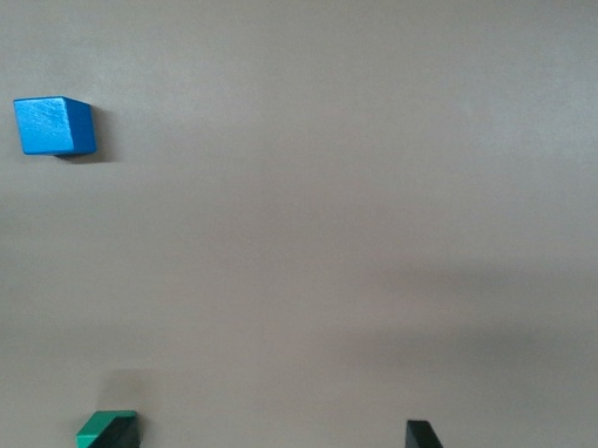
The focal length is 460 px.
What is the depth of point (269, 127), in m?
0.466
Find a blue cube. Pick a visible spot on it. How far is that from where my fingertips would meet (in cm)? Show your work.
Where the fingertips would meet: pixel (276, 430), depth ≈ 16.4 cm
Blue cube: pixel (54, 123), depth ≈ 41.6 cm
Ahead = object depth - fingertip depth = 41.6 - 16.4 = 25.2 cm
Right of the fingertips ≈ -22.3 cm
Down from the fingertips ≈ -19.1 cm
Straight-line distance = sqrt(ahead^2 + right^2 + down^2) = sqrt(25.2^2 + (-22.3)^2 + (-19.1)^2) = 38.7 cm
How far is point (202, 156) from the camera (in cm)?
47.2
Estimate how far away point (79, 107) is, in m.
0.438
